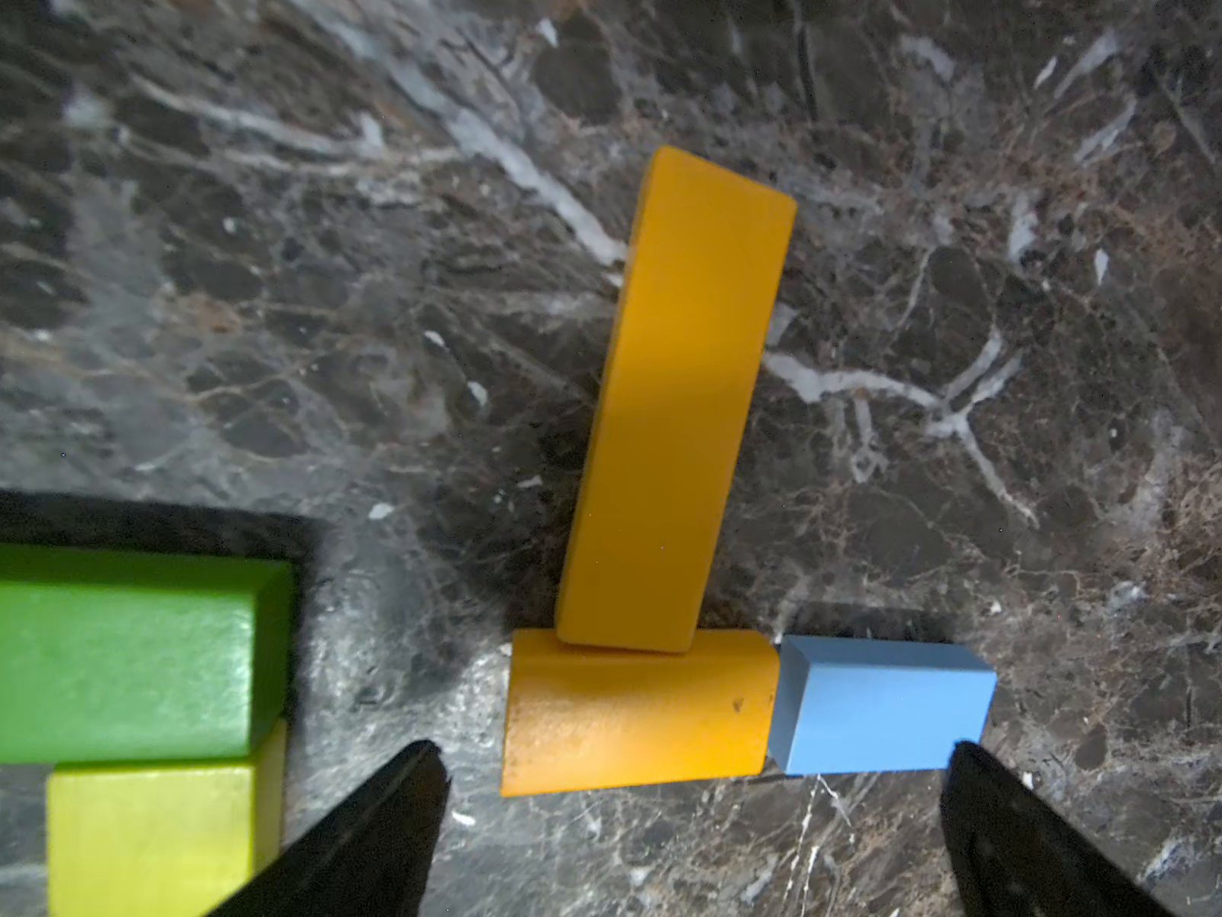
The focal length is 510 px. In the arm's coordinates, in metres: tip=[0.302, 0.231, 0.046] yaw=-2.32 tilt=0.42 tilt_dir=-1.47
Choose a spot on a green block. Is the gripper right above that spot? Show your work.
Green block: pixel (123, 651)
Where the gripper would land: (669, 702)
Offset right in the image: about -0.092 m
Offset up in the image: about 0.024 m
Image right, in the arm's axes = (cos(yaw), sin(yaw)) = (cos(-2.32), sin(-2.32)) = (-0.681, -0.732)
Image up, in the arm's axes = (-sin(yaw), cos(yaw)) = (0.732, -0.681)
Move = offset right * image right + offset up * image up = -0.092 * (-0.681, -0.732) + 0.024 * (0.732, -0.681) = (0.080, 0.051) m
Target = tip + move = (0.302, 0.231) + (0.080, 0.051) = (0.382, 0.282) m
Length of the move = sqrt(0.080^2 + 0.051^2) = 0.095 m
Lined up (within 0.02 m)? 0.095 >= 0.02, so no
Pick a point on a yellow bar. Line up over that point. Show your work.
Yellow bar: pixel (713, 224)
Where the gripper would land: (669, 702)
Offset right in the image: about 0.008 m
Offset up in the image: about 0.092 m
Image right, in the arm's axes = (cos(yaw), sin(yaw)) = (cos(-2.32), sin(-2.32)) = (-0.681, -0.732)
Image up, in the arm's axes = (-sin(yaw), cos(yaw)) = (0.732, -0.681)
Move = offset right * image right + offset up * image up = 0.008 * (-0.681, -0.732) + 0.092 * (0.732, -0.681) = (0.062, -0.069) m
Target = tip + move = (0.302, 0.231) + (0.062, -0.069) = (0.364, 0.162) m
Length of the move = sqrt(0.062^2 + (-0.069)^2) = 0.093 m
Lined up before the move (within 0.02 m)? 0.093 >= 0.02, so no
